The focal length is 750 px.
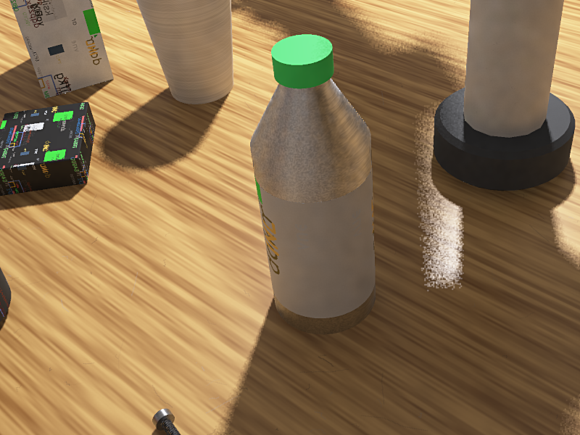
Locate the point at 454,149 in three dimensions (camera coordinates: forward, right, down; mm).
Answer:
(537, 118, -48)

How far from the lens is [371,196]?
0.416 m

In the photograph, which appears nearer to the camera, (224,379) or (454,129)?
(224,379)

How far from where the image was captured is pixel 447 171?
1.825 ft

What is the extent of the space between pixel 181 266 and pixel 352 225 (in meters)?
0.155

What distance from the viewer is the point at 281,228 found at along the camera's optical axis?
0.408 meters

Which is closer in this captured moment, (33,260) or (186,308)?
(186,308)

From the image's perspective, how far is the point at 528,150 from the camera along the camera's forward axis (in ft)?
1.699

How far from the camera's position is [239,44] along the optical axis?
74.5 cm

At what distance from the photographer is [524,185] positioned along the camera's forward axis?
533mm

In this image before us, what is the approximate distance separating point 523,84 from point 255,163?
0.213 metres

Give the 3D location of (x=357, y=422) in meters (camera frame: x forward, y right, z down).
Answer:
(0.409, 0.037, 0.111)

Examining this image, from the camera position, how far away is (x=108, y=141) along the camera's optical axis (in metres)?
0.639

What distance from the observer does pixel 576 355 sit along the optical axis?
1.405ft

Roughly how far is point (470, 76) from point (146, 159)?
264mm

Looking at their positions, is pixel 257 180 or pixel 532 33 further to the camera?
pixel 532 33

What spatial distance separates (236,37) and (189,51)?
14.0 centimetres
